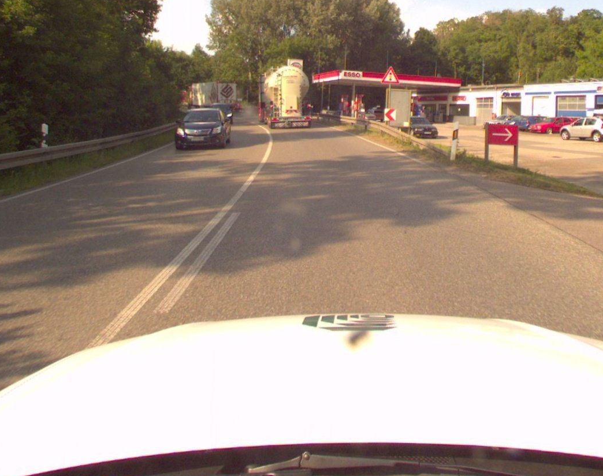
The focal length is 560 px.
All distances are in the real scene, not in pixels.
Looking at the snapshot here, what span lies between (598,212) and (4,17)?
1806cm

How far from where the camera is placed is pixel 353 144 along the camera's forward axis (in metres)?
20.8

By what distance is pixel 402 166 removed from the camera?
13.4m

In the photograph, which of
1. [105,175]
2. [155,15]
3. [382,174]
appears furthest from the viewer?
[155,15]

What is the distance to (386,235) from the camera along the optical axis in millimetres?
6635

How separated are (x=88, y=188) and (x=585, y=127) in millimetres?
31896

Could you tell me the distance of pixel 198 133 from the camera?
2062 centimetres

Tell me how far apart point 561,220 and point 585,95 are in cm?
4552

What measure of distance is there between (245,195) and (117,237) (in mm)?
3141

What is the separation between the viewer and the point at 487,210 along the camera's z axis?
7.91 metres

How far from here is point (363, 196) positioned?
9.47m

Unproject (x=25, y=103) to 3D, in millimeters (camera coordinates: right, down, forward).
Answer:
(-9232, -4477, 18939)

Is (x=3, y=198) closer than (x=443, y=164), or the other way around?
(x=3, y=198)

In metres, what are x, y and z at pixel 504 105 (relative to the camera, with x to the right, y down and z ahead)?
(21.72, -13.63, 57.03)

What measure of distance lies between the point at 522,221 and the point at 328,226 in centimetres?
249

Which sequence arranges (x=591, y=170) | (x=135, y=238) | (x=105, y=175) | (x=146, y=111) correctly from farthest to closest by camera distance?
(x=146, y=111) → (x=591, y=170) → (x=105, y=175) → (x=135, y=238)

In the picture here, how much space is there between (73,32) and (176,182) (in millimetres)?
11856

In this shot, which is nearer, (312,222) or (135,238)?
(135,238)

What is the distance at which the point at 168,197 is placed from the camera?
32.0ft

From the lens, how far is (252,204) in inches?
354

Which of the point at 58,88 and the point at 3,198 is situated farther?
the point at 58,88

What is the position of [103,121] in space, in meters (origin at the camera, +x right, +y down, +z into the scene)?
(-7.48, -4.38, 21.39)

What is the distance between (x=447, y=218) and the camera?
7457mm
